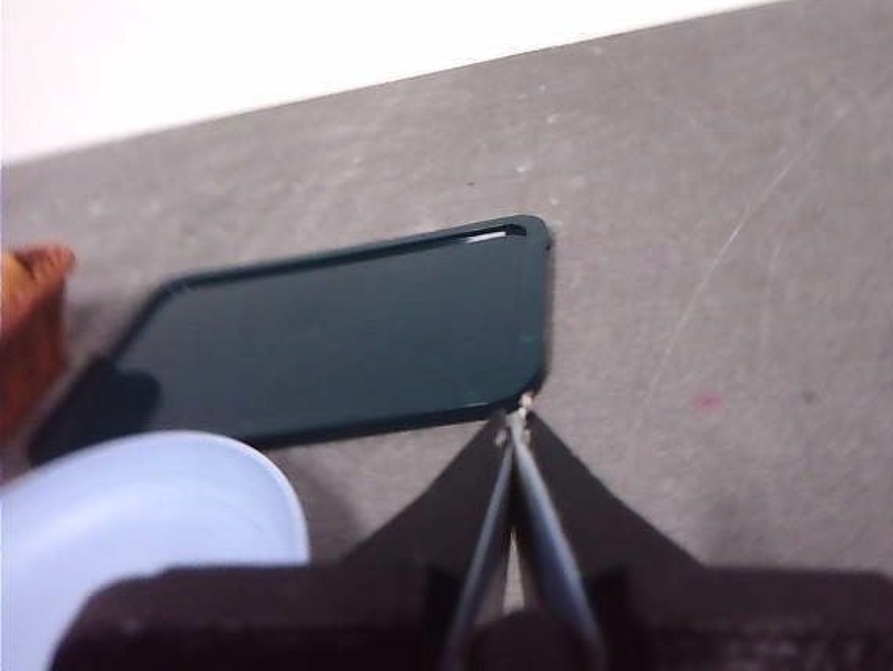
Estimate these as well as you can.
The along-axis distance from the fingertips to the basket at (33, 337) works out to 24.7 cm.
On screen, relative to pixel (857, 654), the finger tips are higher.
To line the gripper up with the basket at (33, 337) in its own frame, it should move 26.1 cm to the left and 9.0 cm down.
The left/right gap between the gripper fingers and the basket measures 26.1 cm to the left.
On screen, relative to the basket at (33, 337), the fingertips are lower.
